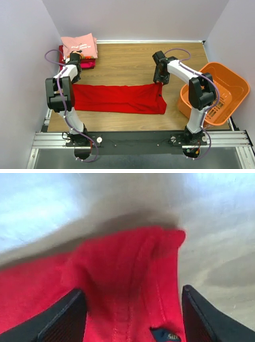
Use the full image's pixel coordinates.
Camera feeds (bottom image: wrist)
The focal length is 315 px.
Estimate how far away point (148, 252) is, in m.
0.164
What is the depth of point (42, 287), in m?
0.178
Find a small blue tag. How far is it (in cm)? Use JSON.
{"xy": [165, 334], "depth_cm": 20.2}
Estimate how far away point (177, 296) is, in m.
0.188
